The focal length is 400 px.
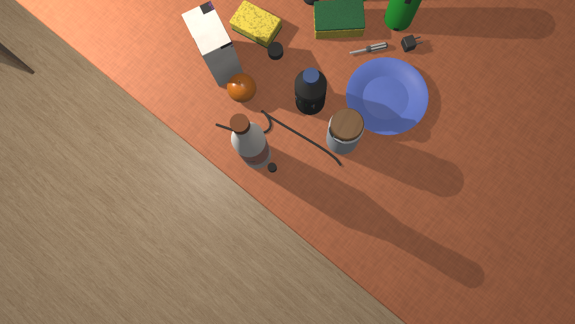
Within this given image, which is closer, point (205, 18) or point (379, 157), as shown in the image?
point (205, 18)

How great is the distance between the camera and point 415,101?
2.773 feet

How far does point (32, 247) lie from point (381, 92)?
4.924 feet

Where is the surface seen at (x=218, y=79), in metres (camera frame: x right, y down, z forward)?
(-0.146, -0.174, 0.849)

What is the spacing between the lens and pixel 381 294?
782 millimetres

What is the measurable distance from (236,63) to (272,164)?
218 mm

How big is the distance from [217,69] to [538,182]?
27.01 inches

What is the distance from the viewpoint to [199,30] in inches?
29.41

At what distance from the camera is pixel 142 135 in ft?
5.469

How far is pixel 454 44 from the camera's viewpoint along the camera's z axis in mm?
877

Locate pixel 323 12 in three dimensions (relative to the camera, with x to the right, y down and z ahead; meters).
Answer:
(0.078, -0.320, 0.862)

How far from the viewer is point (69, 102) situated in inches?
67.33

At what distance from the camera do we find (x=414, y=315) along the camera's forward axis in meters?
0.772

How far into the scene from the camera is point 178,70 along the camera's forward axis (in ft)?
2.933

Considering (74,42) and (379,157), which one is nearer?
(379,157)

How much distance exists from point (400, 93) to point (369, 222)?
28.0cm

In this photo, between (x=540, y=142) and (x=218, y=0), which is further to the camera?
(x=218, y=0)
